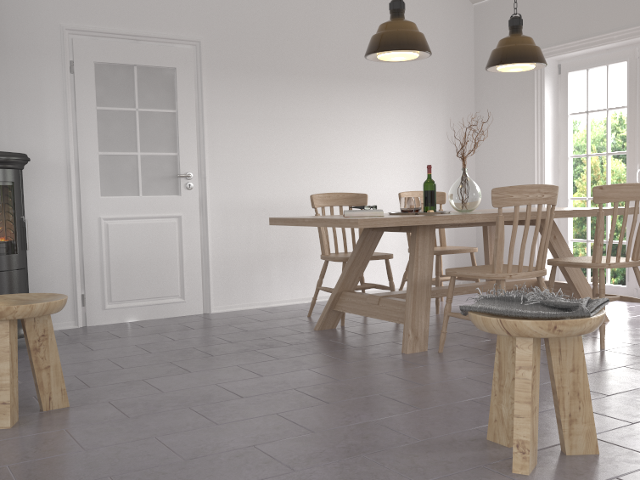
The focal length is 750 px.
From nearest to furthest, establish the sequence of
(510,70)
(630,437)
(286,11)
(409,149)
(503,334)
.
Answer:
(503,334) → (630,437) → (510,70) → (286,11) → (409,149)

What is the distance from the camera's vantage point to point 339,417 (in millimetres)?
2936

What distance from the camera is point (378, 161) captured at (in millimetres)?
6586

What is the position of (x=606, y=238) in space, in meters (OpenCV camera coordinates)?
(2.36, -0.01, 6.17)

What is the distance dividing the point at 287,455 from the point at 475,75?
5.37 metres

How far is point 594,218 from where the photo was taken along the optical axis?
6.28 meters

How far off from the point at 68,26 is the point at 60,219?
1.32m

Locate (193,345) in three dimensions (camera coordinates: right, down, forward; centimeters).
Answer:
(-76, 63, 451)

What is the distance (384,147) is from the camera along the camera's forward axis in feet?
21.7

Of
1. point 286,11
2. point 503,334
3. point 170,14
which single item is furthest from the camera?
point 286,11

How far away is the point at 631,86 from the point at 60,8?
4286 millimetres

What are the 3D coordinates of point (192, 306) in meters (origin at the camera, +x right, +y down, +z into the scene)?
(-0.97, 0.50, 5.73)

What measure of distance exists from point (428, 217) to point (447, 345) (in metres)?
0.76

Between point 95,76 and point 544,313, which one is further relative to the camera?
point 95,76

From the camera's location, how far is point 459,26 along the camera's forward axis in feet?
23.0

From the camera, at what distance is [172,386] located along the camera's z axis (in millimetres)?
3501

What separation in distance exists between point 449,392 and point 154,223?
3.00 meters

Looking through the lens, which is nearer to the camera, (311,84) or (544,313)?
(544,313)

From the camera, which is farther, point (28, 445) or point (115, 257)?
point (115, 257)

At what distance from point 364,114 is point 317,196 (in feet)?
4.40

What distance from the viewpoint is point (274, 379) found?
3.60 meters

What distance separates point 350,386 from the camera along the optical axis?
11.2 ft

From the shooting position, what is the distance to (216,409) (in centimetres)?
310
